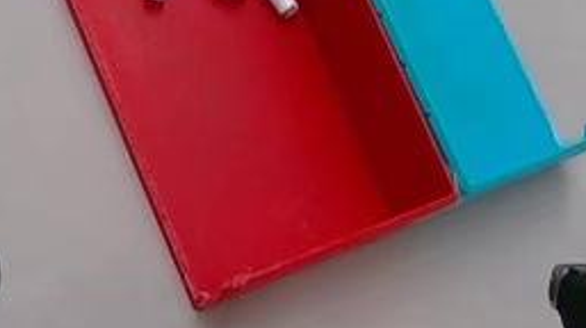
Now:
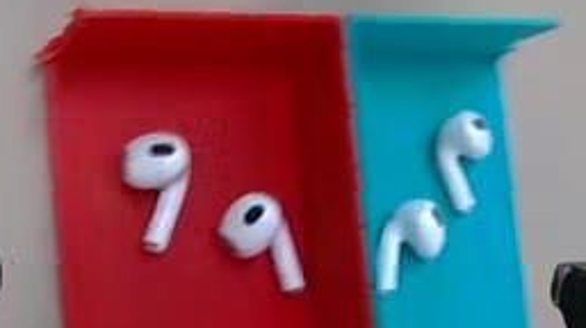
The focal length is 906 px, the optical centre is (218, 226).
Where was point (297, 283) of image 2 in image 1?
[290, 3]
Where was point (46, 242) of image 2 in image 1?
[60, 14]
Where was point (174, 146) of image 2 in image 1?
out of view
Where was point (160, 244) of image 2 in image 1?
out of view
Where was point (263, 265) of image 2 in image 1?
out of view
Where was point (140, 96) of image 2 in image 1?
out of view
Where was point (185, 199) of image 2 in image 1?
out of view
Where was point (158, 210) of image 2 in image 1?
out of view
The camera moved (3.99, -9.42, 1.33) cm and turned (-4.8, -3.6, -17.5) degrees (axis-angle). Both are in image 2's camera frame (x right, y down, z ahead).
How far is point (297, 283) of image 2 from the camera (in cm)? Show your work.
Match in image 1: (290, 3)
Lens distortion: small
With the camera's turn undone = (290, 3) rotated by (4.8, 3.6, 17.5) degrees = (427, -39)
Shift in y = -39 - 283 = -322 px
Pixels from centre = -39 - 226 = -265 px
Depth = (focal length * move down - pixels from centre * move ahead) / shift = (906 * (-9.42) - (-265) * 1.33) / (-322) = (-8534.52 - (-352.45)) / (-322) = -8182.07 / (-322) = 25.4 cm
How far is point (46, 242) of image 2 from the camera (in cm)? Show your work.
Match in image 1: (60, 14)
Lens distortion: small
With the camera's turn undone = (60, 14) rotated by (4.8, 3.6, 17.5) degrees = (198, -95)
Shift in y = -95 - 242 = -337 px
Pixels from centre = -95 - 226 = -321 px
Depth = (focal length * move down - pixels from centre * move ahead) / shift = (906 * (-9.42) - (-321) * 1.33) / (-337) = (-8534.52 - (-426.93)) / (-337) = -8107.59 / (-337) = 24.1 cm
